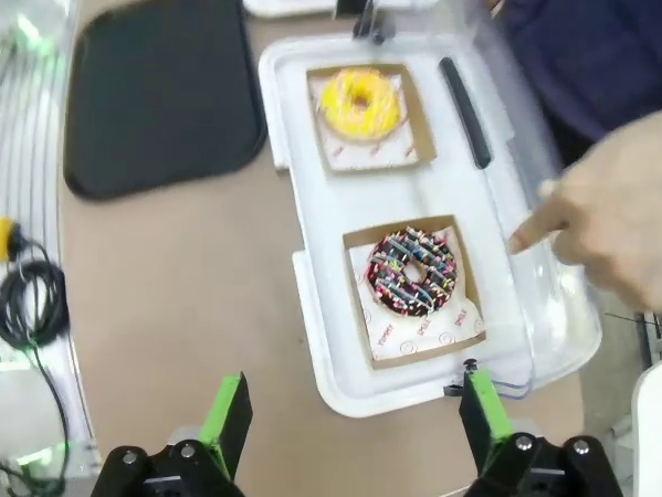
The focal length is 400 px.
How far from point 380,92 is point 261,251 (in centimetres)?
23.1

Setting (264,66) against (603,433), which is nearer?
(264,66)

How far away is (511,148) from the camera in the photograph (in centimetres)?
46.4

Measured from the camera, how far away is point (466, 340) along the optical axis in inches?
15.78

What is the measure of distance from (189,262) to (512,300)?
0.373 m

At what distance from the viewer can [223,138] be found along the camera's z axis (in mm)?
454

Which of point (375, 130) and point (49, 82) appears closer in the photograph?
point (375, 130)

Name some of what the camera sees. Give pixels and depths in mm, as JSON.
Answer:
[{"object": "black tray", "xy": [164, 84], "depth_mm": 466}]

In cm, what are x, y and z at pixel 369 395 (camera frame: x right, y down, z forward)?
(3.9, 14.9, 38.4)

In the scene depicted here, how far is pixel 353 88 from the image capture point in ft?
1.457

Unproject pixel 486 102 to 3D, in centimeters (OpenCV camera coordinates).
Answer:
(20.9, -19.9, 48.7)

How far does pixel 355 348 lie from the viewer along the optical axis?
401 millimetres

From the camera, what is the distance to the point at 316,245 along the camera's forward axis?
42.2 centimetres

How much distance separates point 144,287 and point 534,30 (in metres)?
0.618

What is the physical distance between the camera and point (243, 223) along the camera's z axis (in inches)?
16.99

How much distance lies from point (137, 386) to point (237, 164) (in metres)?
0.273

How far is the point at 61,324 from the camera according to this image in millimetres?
490

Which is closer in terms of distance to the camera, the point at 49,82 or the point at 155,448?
the point at 155,448
